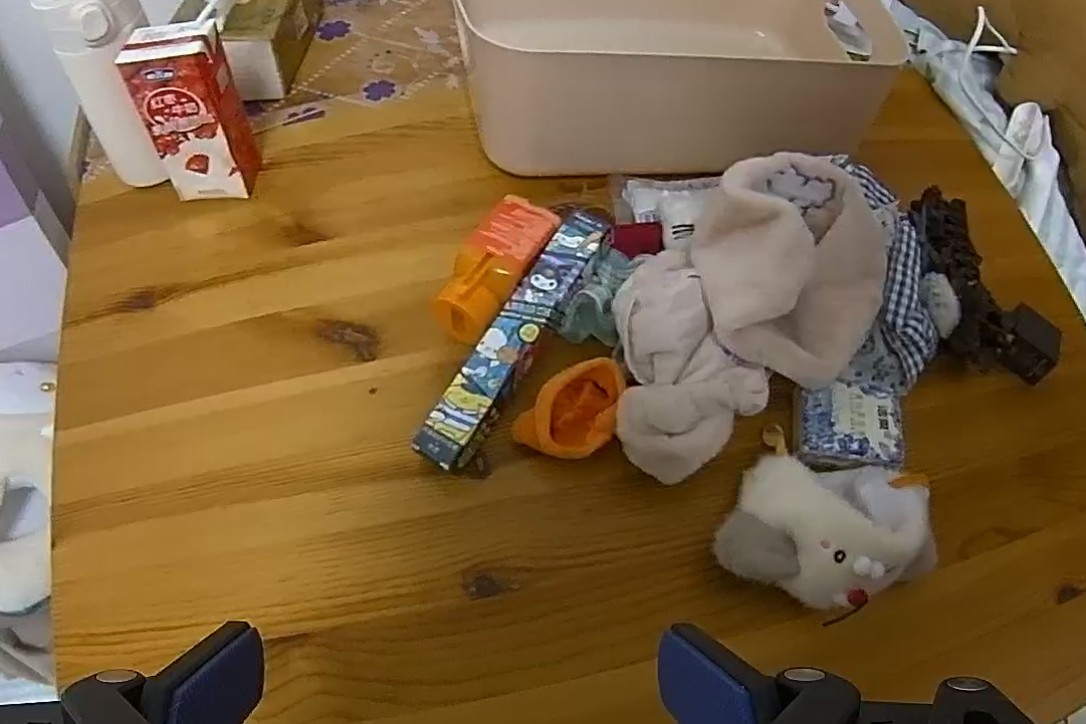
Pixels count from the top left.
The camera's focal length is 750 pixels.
Say someone nudges the white flask seen at [99, 60] straight away from the middle of the picture. Would it slide left or right?
left

With sorted(objs, key=lambda o: -o.x), would the white flask seen at [99, 60] appear after or before a detection at the image's centre column?
after

